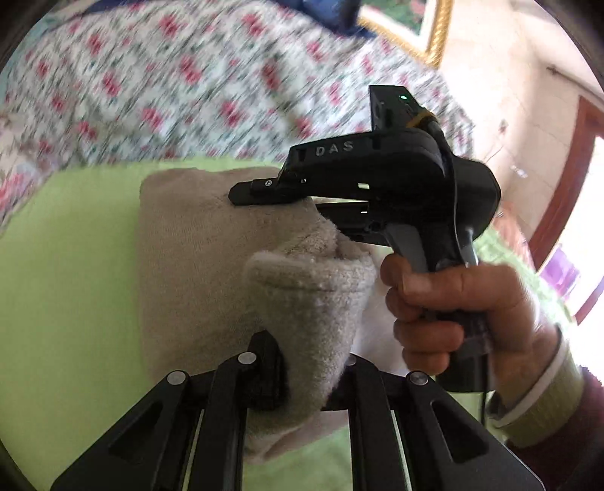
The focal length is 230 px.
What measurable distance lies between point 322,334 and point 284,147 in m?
0.44

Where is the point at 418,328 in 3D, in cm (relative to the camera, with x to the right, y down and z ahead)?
(6.8, 4.2, 11.4)

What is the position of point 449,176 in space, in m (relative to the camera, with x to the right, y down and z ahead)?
(0.073, -0.037, 0.091)

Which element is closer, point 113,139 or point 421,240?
point 421,240

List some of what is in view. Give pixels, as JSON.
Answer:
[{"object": "beige sweater", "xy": [196, 264]}, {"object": "green sheet", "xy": [64, 283]}]

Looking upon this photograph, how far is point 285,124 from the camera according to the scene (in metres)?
0.40

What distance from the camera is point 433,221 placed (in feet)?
0.37

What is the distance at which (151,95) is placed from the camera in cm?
26.2

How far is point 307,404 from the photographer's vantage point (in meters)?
0.07

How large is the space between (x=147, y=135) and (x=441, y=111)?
0.79 m

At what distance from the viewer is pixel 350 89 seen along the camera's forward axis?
1.314 ft

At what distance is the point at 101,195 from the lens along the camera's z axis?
261 millimetres

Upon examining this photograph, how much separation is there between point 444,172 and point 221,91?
38.9 cm

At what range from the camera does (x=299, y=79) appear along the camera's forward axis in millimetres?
341

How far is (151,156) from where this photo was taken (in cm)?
35.2

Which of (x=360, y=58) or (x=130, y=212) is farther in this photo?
(x=360, y=58)

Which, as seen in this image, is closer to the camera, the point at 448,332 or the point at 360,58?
the point at 448,332

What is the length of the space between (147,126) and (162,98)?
2.25 inches
